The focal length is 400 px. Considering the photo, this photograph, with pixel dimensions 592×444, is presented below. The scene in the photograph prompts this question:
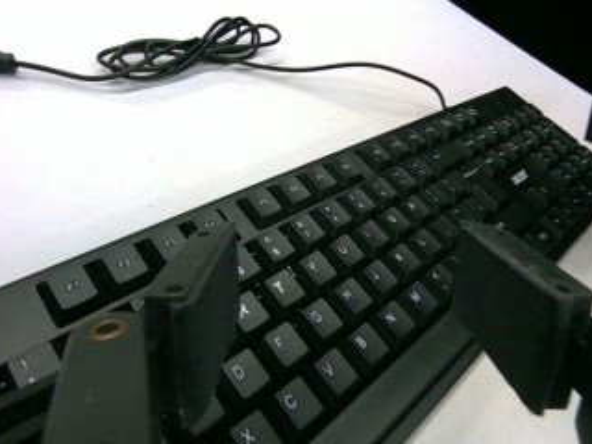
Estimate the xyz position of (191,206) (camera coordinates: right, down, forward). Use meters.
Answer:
(-0.053, -0.008, 0.209)

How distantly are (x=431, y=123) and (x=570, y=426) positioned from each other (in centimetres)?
19.6

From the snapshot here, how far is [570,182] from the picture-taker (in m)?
0.287

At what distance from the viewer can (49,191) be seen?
0.636 ft

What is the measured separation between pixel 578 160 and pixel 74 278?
35.0 cm

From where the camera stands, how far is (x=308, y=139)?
26.8cm

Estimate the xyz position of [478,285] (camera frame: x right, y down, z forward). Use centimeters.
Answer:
(4.2, 1.5, 9.1)

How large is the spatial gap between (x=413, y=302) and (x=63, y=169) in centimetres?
18.2

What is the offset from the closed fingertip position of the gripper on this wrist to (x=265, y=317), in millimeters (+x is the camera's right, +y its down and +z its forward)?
(-27, 30, 44)

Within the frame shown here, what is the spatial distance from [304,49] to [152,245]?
0.246 meters

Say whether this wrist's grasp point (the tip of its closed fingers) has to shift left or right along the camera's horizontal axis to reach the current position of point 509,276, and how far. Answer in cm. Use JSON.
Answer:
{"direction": "right", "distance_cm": 2.8}

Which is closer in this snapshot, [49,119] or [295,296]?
[295,296]

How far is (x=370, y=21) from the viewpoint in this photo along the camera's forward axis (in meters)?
0.414

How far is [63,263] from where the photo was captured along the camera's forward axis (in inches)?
5.99

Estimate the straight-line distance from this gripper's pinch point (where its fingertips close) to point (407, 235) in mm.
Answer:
108

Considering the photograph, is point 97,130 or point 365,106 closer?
point 97,130

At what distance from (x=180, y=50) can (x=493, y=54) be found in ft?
1.181

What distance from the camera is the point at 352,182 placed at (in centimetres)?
22.1

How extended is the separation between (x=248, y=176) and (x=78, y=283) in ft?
0.365

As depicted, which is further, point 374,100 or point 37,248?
point 374,100

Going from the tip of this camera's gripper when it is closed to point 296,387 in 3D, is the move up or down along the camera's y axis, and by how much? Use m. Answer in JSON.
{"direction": "down", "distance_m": 0.052}

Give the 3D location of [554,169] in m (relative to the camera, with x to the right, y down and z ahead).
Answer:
(0.197, -0.040, 0.295)

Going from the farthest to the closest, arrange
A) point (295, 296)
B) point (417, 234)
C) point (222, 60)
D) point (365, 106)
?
point (365, 106), point (222, 60), point (417, 234), point (295, 296)

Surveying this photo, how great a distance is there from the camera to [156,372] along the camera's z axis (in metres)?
0.063

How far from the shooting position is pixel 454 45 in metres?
0.434

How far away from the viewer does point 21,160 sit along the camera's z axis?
7.90 inches

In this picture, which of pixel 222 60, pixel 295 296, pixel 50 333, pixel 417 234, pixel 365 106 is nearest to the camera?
pixel 50 333
